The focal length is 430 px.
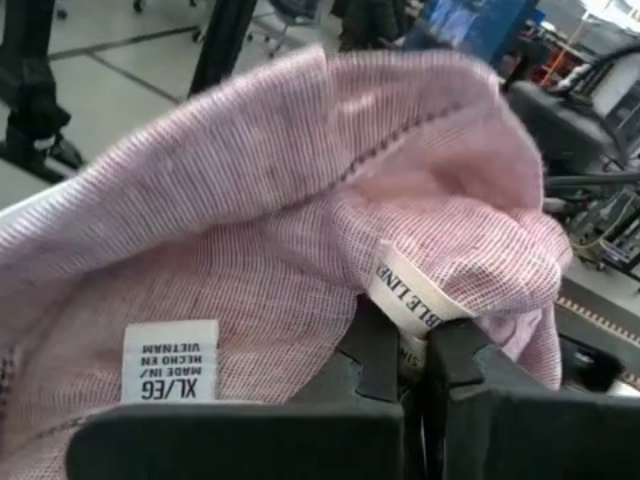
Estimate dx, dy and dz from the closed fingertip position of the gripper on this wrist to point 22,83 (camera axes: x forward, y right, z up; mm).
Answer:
(497, -420, 231)

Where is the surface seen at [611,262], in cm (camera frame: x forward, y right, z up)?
(391.3, 275.5, -20.8)

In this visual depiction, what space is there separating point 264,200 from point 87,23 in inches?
150.56

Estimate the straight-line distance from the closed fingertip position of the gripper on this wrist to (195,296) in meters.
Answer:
0.05

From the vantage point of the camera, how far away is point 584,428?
0.111 feet

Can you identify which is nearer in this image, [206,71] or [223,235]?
[223,235]

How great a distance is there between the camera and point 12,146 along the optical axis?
66.6cm

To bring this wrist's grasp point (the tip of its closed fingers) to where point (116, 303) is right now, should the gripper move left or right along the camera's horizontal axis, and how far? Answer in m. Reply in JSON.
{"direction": "left", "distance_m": 0.068}

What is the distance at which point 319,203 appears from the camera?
0.328 ft

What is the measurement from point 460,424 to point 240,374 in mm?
61

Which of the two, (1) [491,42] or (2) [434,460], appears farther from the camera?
(1) [491,42]

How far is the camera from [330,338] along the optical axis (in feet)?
0.33

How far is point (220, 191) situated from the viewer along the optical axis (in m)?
0.10

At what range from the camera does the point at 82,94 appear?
2476mm

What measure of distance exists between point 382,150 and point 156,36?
157.21 inches

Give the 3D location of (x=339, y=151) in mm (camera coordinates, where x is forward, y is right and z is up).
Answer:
(96, 4, 20)

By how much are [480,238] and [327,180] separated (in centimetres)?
3.6

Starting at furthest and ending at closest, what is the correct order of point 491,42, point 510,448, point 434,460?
point 491,42
point 434,460
point 510,448

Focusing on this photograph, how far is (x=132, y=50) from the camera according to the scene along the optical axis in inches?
124.74

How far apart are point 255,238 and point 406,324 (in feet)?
0.14

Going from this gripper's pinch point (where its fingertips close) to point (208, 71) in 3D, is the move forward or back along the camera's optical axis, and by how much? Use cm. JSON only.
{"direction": "forward", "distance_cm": 43.7}

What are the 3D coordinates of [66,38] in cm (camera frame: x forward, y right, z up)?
(286.5, -163.2, 130.1)

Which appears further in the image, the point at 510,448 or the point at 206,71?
the point at 206,71

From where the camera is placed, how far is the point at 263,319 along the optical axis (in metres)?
0.10

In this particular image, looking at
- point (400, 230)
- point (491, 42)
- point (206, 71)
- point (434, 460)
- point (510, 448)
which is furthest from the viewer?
point (491, 42)

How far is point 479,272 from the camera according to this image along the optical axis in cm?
8.5
